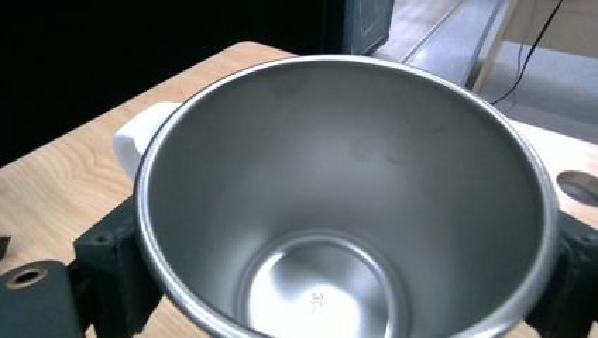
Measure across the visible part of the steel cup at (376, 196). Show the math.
True size ≈ 9.0 cm
Opposite edges: (136, 196), (556, 196)
Size in pixels = 556 − 136 = 420 px
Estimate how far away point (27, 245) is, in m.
0.283
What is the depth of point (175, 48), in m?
1.197
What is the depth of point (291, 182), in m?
0.119
